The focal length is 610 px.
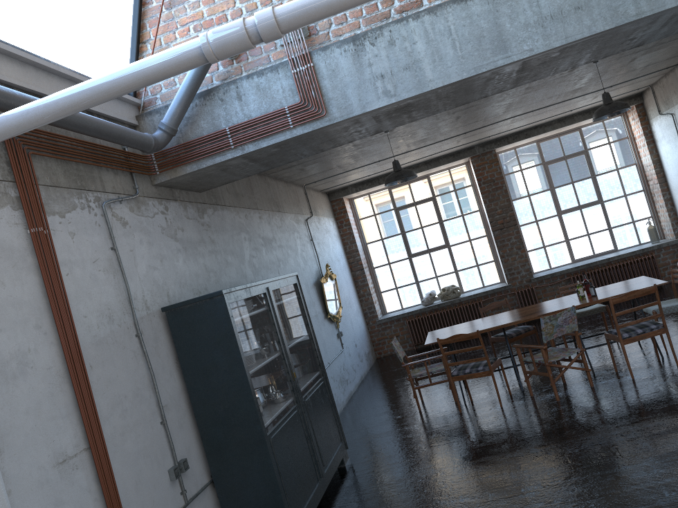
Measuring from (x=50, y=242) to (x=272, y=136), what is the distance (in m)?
2.18

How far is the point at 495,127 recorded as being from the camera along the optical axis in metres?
11.5

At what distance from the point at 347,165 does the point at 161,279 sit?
19.8 feet

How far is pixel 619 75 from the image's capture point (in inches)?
387

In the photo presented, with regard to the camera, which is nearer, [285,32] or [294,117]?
[285,32]

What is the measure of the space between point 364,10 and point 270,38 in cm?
351

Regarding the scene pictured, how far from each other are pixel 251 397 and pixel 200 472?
0.77 m

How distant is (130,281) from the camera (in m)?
4.87

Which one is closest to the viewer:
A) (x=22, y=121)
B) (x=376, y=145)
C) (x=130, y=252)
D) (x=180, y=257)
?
(x=22, y=121)

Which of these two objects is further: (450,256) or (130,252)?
(450,256)

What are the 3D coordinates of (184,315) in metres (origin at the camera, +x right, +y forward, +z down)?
(-1.29, 5.11, 0.51)

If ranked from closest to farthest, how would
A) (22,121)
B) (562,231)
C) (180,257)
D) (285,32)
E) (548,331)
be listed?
(285,32), (22,121), (180,257), (548,331), (562,231)

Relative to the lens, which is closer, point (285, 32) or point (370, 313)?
point (285, 32)

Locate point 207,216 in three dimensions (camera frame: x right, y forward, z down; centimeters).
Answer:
(-145, 677, -41)

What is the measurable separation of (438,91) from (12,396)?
13.0 feet

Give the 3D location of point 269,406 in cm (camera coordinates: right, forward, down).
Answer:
(-61, 540, 134)

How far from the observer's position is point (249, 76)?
18.0ft

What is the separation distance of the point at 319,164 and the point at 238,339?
5346mm

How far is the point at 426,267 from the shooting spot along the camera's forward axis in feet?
46.9

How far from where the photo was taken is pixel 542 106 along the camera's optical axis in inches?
416

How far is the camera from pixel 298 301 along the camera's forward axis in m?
7.17

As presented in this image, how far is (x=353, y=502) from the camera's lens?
231 inches

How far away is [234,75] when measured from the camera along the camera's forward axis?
562 centimetres
